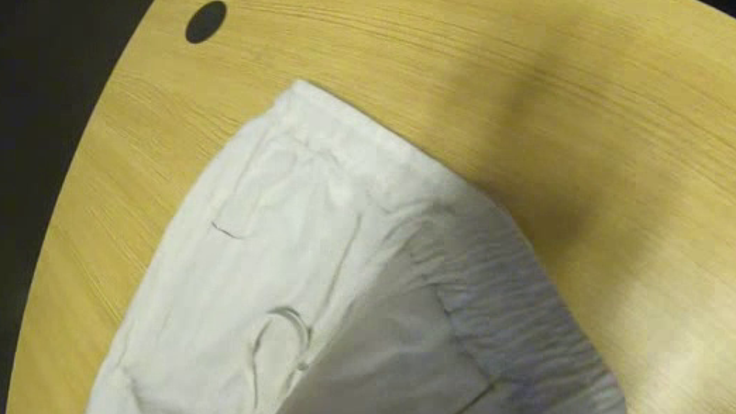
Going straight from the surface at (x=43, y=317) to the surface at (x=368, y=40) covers 52.5 cm.
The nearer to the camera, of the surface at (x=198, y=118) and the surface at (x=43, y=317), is the surface at (x=198, y=118).
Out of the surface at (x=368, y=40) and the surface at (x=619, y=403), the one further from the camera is the surface at (x=368, y=40).
